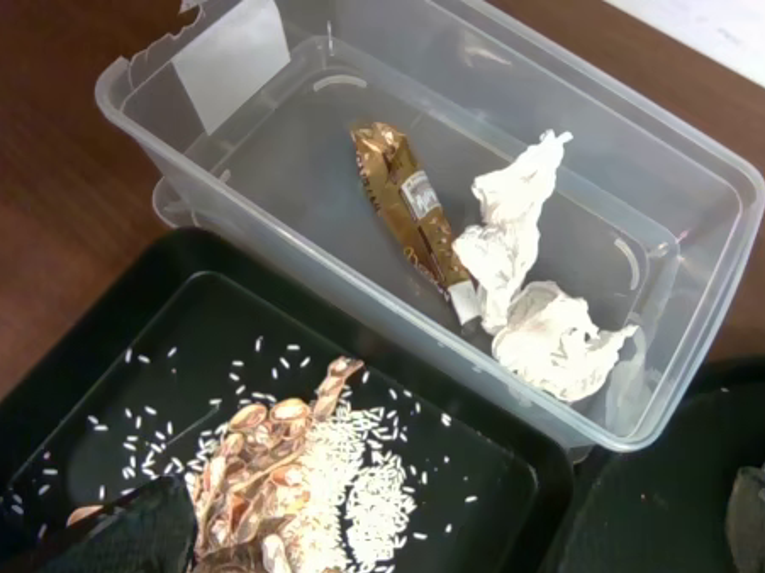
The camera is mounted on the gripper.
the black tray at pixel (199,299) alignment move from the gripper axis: Left 16.3 cm / down 7.2 cm.
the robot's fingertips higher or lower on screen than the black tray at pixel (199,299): Lower.
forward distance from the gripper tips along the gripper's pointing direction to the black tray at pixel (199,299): 23.2 cm.
